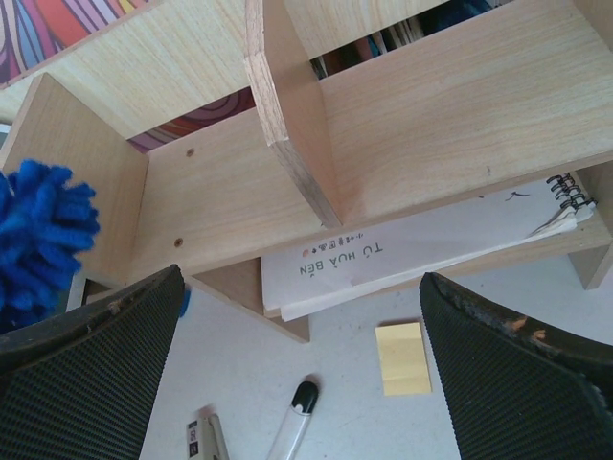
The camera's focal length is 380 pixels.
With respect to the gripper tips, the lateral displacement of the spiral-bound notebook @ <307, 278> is 0.1 inches right.
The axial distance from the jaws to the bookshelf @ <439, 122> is 5.4 inches.
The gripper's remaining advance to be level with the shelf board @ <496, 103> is 5.5 inches.
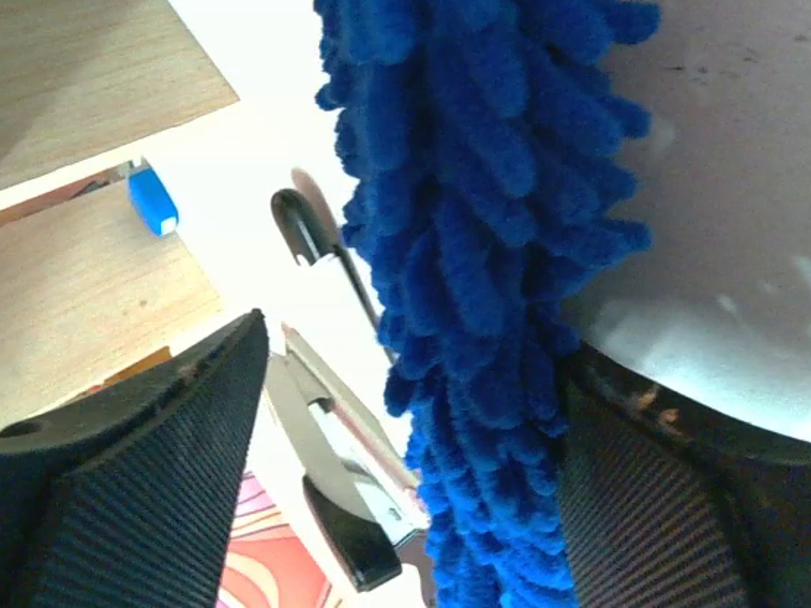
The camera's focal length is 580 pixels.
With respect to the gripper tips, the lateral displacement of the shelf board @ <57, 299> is 10.6 inches left.
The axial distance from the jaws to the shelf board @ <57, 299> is 7.0 inches.
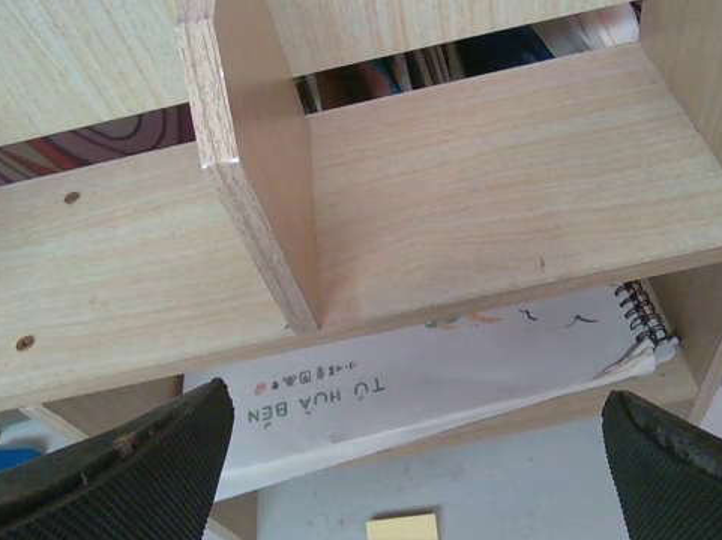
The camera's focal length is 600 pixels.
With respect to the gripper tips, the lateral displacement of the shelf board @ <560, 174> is 2.4 inches right.
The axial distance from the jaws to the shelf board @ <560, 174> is 5.6 inches.
